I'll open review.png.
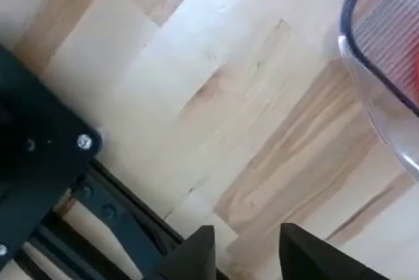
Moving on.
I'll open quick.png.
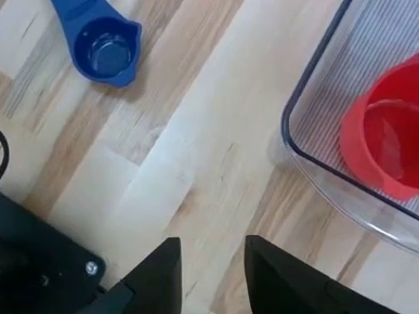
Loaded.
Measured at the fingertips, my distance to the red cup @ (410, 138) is 23.2 centimeters.
